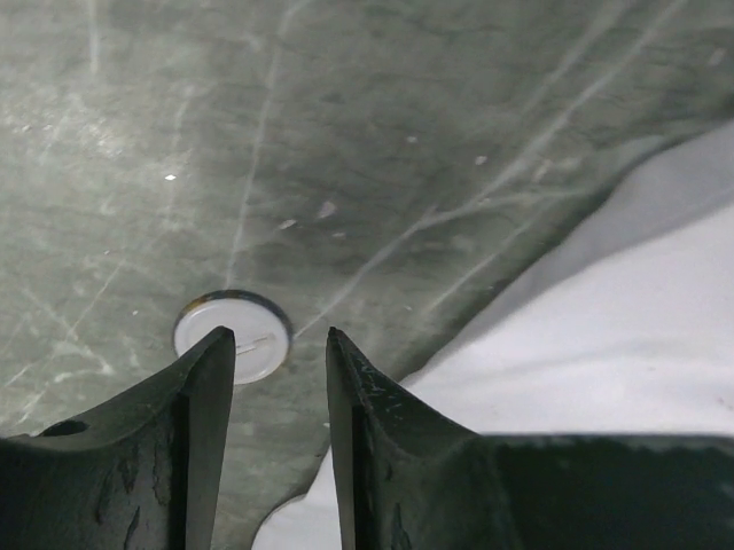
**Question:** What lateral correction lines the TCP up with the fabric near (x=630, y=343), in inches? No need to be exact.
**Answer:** Around 5 inches to the right.

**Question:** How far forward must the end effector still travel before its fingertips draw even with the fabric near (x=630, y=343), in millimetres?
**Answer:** It's 16 millimetres.

